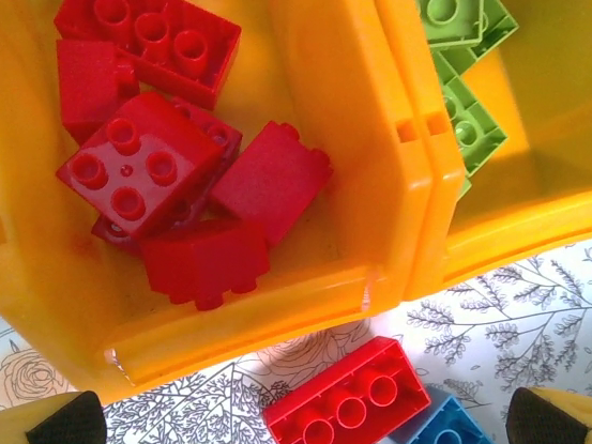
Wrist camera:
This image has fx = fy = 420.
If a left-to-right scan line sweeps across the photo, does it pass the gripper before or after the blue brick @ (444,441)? before
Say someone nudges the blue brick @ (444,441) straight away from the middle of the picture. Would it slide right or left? right
